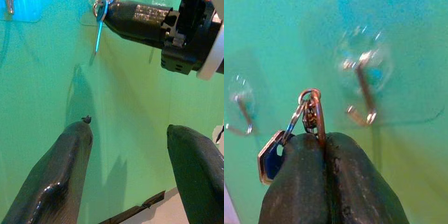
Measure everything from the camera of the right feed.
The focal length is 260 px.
Q1. What distance is the blue-headed key @ <269, 157> from the camera at?
A1. 3.7 in.

Q2. checking depth order, the spot at pixel <425, 22> or the spot at pixel <244, 127> nearer the camera?
A2. The spot at pixel <425, 22>.

Q3. If I'm looking through this camera, how far away is the spot at pixel <429, 156>?
A3. 4.6 in.

Q4. Which lies at the greater depth: the spot at pixel <376, 44> or the spot at pixel <309, 191>?
A4. The spot at pixel <376, 44>.

